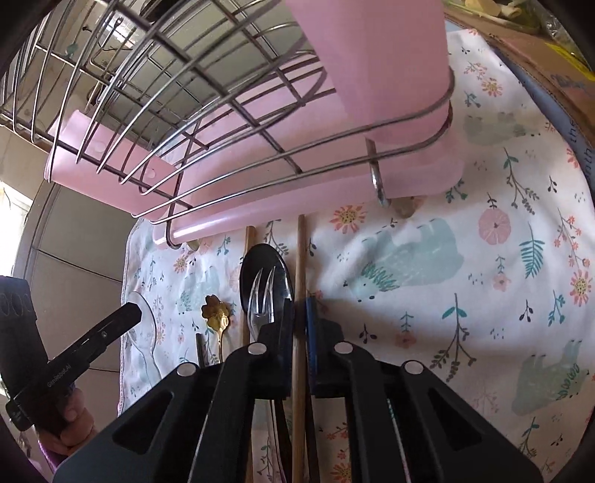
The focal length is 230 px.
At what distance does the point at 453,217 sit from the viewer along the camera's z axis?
4.24 inches

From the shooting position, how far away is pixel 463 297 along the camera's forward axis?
9.3cm

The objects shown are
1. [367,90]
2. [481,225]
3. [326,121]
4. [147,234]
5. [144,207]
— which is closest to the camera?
[367,90]

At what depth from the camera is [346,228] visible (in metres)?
0.137

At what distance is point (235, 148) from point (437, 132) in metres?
0.139

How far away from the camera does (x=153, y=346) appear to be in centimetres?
20.1

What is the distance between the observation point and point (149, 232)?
25.9 centimetres

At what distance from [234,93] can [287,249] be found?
104 mm

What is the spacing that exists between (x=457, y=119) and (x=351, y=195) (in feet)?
0.364

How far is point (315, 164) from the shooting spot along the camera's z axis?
0.116 m

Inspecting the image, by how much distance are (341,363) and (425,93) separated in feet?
0.350

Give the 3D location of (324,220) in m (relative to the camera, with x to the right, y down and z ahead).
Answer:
(0.016, -0.016, 0.145)

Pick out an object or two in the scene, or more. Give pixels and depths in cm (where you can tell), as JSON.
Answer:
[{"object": "wooden chopstick", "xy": [300, 252], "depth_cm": 14.2}, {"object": "black spoon", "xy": [260, 263], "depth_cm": 14.6}, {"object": "gold flower-handled spoon", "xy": [216, 310], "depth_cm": 16.3}, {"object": "clear fork", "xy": [261, 314]}]

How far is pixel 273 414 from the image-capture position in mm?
116

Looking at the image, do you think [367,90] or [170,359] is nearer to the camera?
[367,90]

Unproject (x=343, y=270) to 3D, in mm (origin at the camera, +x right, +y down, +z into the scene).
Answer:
(25, 14, 130)

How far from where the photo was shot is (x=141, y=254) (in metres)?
0.262
